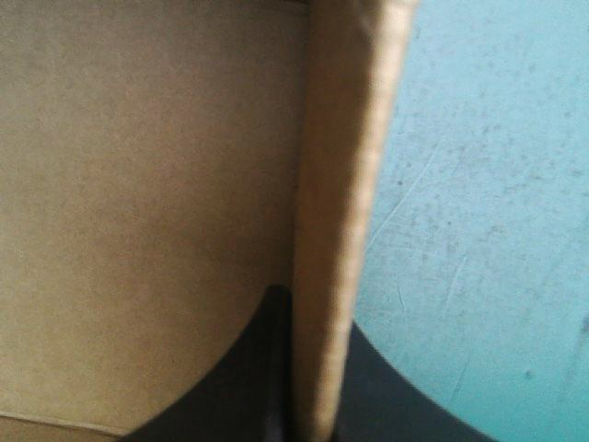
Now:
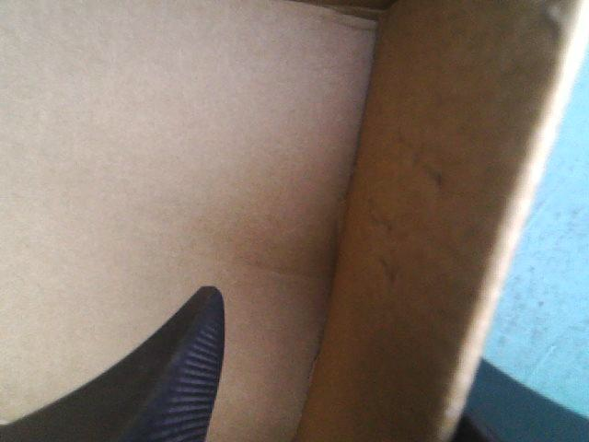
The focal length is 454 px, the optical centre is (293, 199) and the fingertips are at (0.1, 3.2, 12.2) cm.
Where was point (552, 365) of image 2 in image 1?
[467, 272]
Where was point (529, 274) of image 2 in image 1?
[436, 201]
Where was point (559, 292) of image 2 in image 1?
[462, 212]
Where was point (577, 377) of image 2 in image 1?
[488, 280]
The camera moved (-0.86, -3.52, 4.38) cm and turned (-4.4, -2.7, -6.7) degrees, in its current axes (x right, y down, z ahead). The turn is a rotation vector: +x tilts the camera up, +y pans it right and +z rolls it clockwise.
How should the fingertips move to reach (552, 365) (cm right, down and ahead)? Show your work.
In image 1: (467, 272)
Lens distortion: small
Without the rotation = (467, 272) rotated by (4.4, 2.7, 6.7) degrees = (482, 259)
Disparity in y = 259 - 365 = -106 px
Pixels from centre = 259 - 199 = 60 px
Depth = (focal length · move down - pixels from centre · move ahead) / disparity = (454 · (-3.52) - 60 · 4.38) / (-106) = (-1598.08 - 262.8) / (-106) = -1860.88 / (-106) = 17.6 cm
Right of the camera = (x - centre x) · depth / focal length = (552 - 293) · 17.6 / 454 = 10.0 cm
Down from the camera = (y - centre y) · depth / focal length = (365 - 199) · 17.6 / 454 = 6.4 cm
From the fingertips = (right, down, depth) - fingertips = (10.0, 6.4, 17.6) - (0.1, 3.2, 12.2) = (9.9, 3.2, 5.4) cm
Is that point where the fingertips would close? no
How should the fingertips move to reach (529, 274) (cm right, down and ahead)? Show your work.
In image 1: (436, 201)
Lens distortion: small
Without the rotation = (436, 201) rotated by (4.4, 2.7, 6.7) degrees = (461, 184)
Disparity in y = 184 - 274 = -90 px
Pixels from centre = 184 - 199 = -15 px
Depth = (focal length · move down - pixels from centre · move ahead) / disparity = (454 · (-3.52) - (-15) · 4.38) / (-90) = (-1598.08 - (-65.7)) / (-90) = -1532.38 / (-90) = 17.0 cm
Right of the camera = (x - centre x) · depth / focal length = (529 - 293) · 17.0 / 454 = 8.8 cm
Down from the camera = (y - centre y) · depth / focal length = (274 - 199) · 17.0 / 454 = 2.8 cm
From the fingertips = (right, down, depth) - fingertips = (8.8, 2.8, 17.0) - (0.1, 3.2, 12.2) = (8.7, -0.4, 4.8) cm
Is that point where the fingertips would close? no
